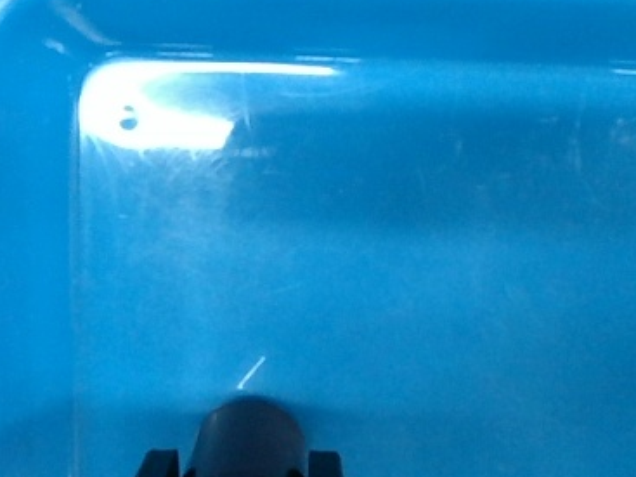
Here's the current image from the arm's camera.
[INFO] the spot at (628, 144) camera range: 16.1 cm
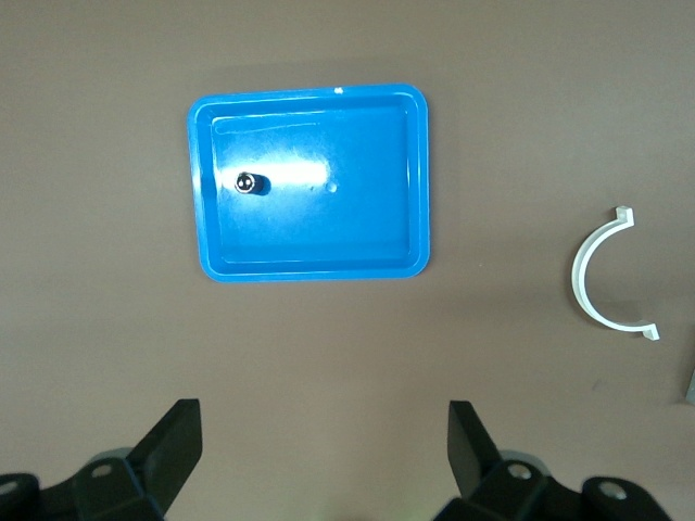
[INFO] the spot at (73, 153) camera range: 62.9 cm
